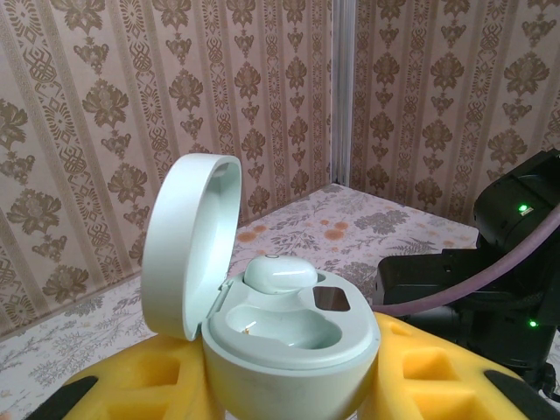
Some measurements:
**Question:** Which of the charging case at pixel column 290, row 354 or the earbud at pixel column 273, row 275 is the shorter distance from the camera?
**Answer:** charging case

